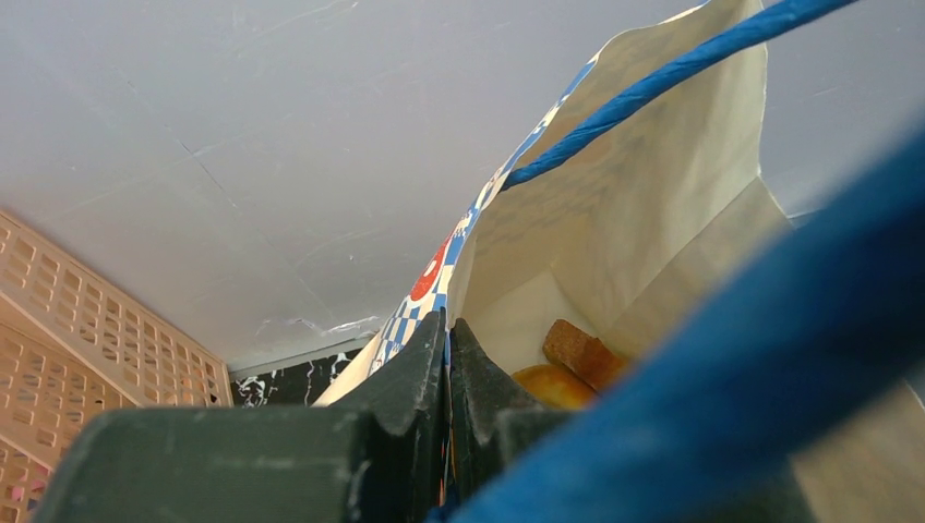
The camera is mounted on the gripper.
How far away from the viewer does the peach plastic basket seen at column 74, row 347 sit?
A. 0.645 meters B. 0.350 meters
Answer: B. 0.350 meters
